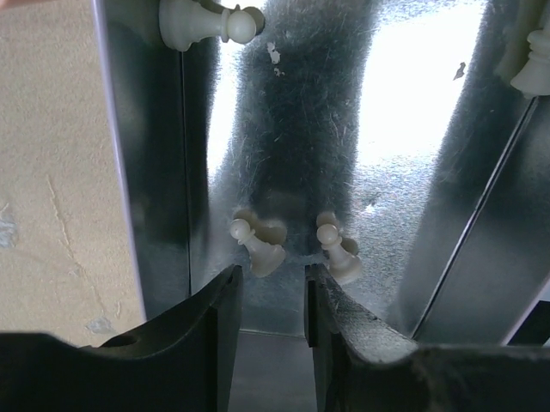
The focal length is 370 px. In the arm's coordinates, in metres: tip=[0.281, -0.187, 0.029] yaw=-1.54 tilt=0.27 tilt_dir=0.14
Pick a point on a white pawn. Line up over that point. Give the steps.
White pawn: pixel (268, 253)
Where the gripper would land: (279, 256)
Offset right in the picture ≈ -0.005 m
Offset up in the picture ≈ 0.002 m
Picture right, in the arm's axes = (cos(yaw), sin(yaw)) = (cos(-1.54), sin(-1.54)) = (0.031, -1.000)
Picture up, in the arm's axes = (-sin(yaw), cos(yaw)) = (1.000, 0.031)
Move = offset right × picture right + offset up × picture up = -0.005 × (0.031, -1.000) + 0.002 × (1.000, 0.031) = (0.002, 0.005) m
Target = tip + move = (0.281, -0.187) + (0.002, 0.005) = (0.283, -0.182) m
Distance to move = √(0.002² + 0.005²) = 0.005 m
Already lined up (within 0.02 m)? 0.005 < 0.02, so yes
